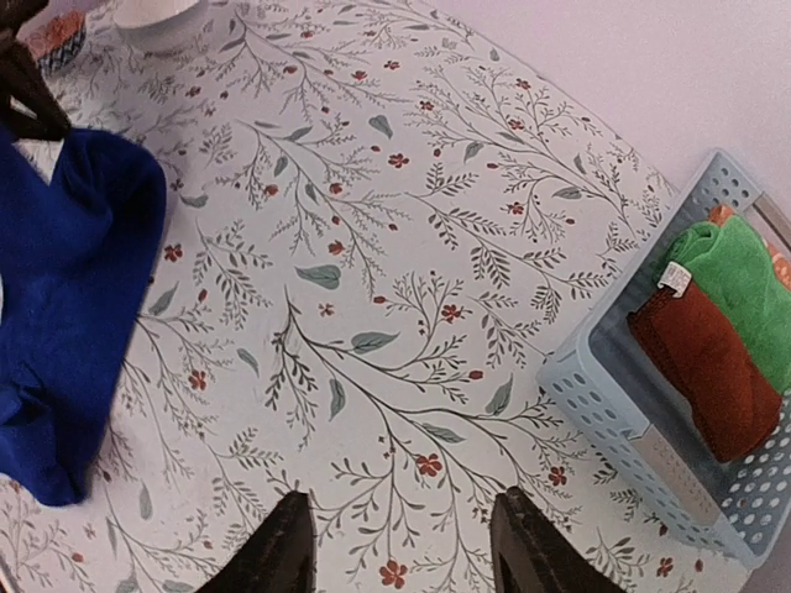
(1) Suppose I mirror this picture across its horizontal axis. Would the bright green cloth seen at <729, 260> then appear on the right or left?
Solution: Right.
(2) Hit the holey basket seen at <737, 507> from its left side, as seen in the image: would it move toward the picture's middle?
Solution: No.
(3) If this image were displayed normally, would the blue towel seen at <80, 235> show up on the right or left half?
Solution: Left.
